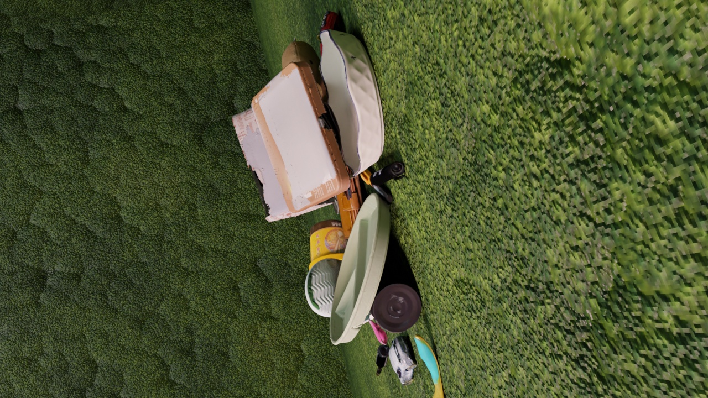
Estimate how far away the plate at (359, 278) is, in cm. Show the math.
Endpoints: (376, 194), (335, 345)
Physical size ≈ 23.3 cm
Size in pixels = √((376 - 335)² + (345 - 194)²) = 156 px
Focal length ≈ 510 px
Distance from the camera = focal length · physical size / size in pixels = 510 · 23.3 / 156 = 76.2 cm
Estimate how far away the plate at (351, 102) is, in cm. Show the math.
Endpoints: (336, 30), (371, 166)
Physical size ≈ 19.7 cm
Size in pixels = √((371 - 336)² + (166 - 30)²) = 140 px
Distance from the camera = focal length · physical size / size in pixels = 510 · 19.7 / 140 = 71.8 cm
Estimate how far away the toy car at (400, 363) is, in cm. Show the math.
Endpoints: (396, 337), (410, 383)
Physical size ≈ 8.3 cm
Size in pixels = √((410 - 396)² + (383 - 337)²) = 48 px
Distance from the camera = focal length · physical size / size in pixels = 510 · 8.3 / 48 = 88.2 cm
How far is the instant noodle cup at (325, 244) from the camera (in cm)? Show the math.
Endpoints: (340, 221), (308, 268)
Physical size ≈ 13.9 cm
Size in pixels = √((340 - 308)² + (268 - 221)²) = 57 px
Distance from the camera = focal length · physical size / size in pixels = 510 · 13.9 / 57 = 124.4 cm
